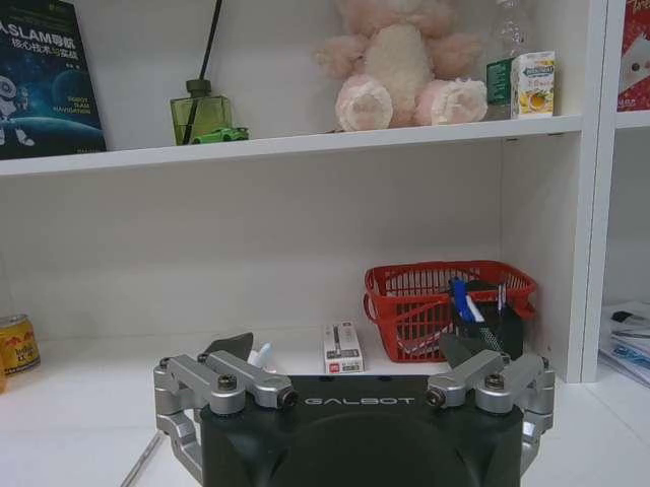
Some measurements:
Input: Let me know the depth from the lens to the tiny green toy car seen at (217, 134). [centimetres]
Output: 53.3
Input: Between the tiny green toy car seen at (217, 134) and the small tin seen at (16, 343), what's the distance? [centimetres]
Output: 50.2
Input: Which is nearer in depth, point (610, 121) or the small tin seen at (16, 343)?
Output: point (610, 121)
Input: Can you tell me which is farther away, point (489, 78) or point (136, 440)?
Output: point (489, 78)
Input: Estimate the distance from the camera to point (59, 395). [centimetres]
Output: 59.9
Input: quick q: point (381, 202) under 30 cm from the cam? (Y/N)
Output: N
